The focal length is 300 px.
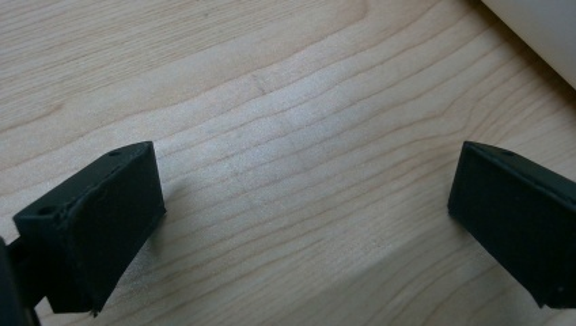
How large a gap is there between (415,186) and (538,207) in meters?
0.039

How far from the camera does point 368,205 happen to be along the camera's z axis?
9.7 centimetres

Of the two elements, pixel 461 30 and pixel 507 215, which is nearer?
pixel 507 215

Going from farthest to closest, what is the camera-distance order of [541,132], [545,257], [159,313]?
[541,132] > [159,313] > [545,257]

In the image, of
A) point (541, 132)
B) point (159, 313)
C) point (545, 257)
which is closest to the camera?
point (545, 257)

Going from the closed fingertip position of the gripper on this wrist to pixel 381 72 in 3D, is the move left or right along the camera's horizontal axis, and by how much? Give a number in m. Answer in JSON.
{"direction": "right", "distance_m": 0.032}

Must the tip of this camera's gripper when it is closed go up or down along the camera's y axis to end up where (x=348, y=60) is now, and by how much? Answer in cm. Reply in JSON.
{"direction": "up", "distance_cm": 3.7}

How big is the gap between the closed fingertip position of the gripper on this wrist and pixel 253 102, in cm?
2.5

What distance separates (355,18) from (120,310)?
0.451 feet

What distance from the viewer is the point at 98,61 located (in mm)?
116

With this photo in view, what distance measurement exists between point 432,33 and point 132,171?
127 millimetres

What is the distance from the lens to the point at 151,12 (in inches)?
4.93

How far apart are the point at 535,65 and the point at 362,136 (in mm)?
83

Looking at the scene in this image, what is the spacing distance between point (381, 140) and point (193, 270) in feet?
0.249

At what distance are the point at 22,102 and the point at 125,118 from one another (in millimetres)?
40

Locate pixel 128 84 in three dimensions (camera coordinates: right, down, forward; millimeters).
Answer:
(-61, -30, 112)

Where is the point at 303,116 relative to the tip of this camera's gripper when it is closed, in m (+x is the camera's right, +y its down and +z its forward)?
(0.001, -0.013, 0.001)

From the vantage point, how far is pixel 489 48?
123 mm

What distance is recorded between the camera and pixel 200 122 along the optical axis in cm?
10.7

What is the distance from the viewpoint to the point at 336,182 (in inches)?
3.92

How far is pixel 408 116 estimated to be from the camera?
0.110 m

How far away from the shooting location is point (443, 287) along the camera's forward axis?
0.288 ft

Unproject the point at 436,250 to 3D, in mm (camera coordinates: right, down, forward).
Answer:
(47, 27, 92)

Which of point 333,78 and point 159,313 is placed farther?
point 333,78

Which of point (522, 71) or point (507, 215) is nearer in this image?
point (507, 215)

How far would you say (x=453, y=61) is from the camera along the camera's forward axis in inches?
4.71

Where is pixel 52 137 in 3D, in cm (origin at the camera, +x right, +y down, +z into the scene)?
(-8.3, -0.9, 10.3)
